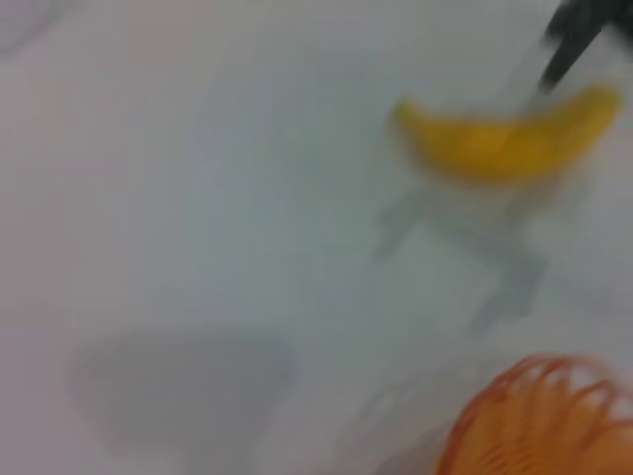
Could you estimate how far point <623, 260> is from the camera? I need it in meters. Roughly 0.412 m.
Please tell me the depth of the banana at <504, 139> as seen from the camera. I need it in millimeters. That's 422 mm.
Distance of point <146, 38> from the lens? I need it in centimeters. Roughly 49.2 cm.
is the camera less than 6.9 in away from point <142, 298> no
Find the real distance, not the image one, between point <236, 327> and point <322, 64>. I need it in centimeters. About 25.4 cm, straight-line.
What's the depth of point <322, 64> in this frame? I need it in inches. It's 19.7 in away.
